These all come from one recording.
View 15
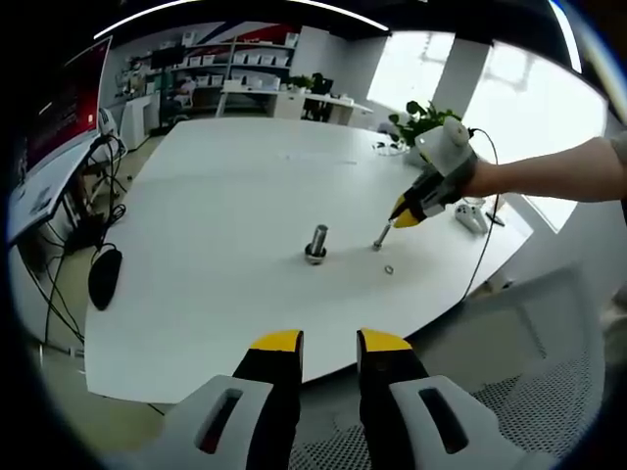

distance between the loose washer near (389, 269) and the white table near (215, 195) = 403 mm
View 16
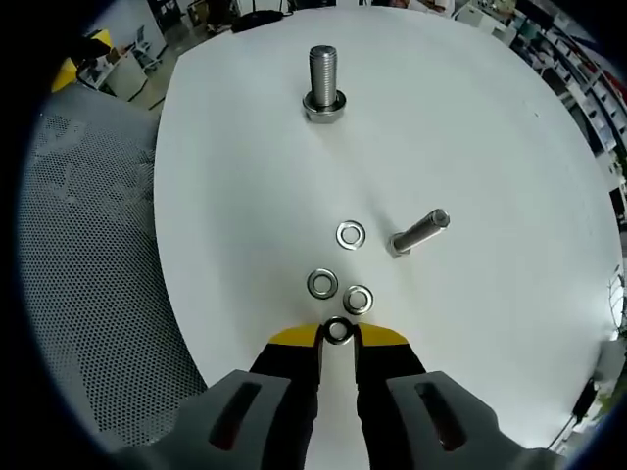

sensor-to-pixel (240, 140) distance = 163 mm
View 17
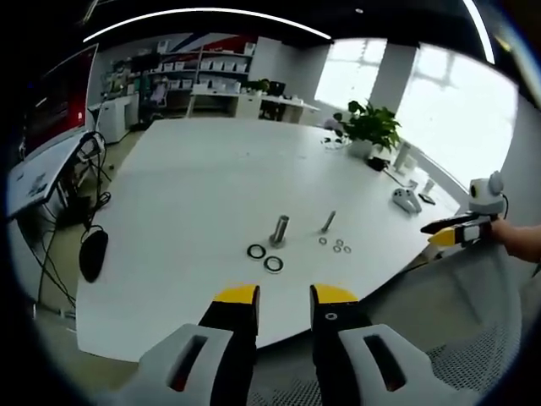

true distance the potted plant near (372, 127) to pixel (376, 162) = 212 mm
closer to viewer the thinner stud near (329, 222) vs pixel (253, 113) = The thinner stud near (329, 222)
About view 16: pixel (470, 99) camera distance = 183 mm
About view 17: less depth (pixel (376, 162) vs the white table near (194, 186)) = The white table near (194, 186)
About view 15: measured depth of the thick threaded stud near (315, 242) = 327 mm
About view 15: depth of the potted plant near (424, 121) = 832 mm
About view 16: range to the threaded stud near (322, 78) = 120 mm
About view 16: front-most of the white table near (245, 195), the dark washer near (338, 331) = The dark washer
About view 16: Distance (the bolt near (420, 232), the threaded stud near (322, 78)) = 126 mm
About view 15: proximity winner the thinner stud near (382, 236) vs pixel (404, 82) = The thinner stud near (382, 236)
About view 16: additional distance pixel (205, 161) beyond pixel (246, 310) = 30 mm
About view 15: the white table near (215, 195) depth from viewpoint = 419 mm
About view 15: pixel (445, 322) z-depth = 315 mm
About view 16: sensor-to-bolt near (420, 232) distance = 96 mm
